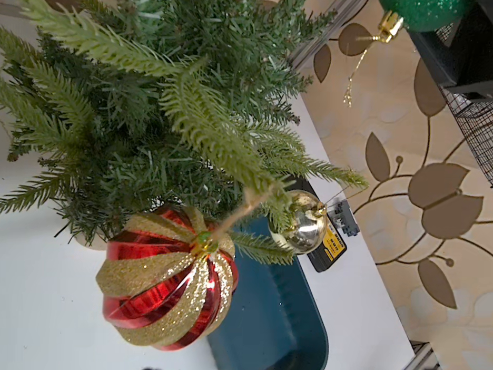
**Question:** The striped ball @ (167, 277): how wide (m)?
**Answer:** 0.068

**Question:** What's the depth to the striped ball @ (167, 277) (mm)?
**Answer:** 172

